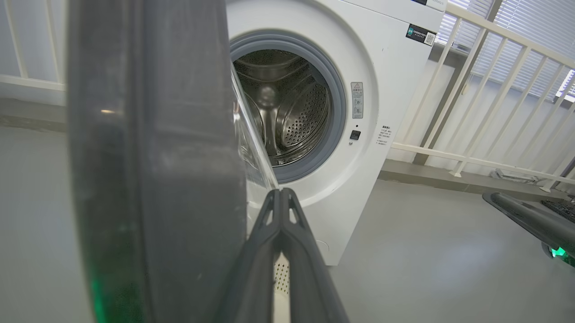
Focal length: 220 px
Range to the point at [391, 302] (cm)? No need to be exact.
64 centimeters from the camera.

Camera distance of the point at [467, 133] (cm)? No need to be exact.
Depth: 134 centimeters.

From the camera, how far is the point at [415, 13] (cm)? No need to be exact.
Roughly 40 centimeters from the viewpoint.

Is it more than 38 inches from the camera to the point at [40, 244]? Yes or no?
no

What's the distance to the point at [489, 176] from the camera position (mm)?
1494 millimeters, roughly.

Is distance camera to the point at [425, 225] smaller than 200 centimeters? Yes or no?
yes

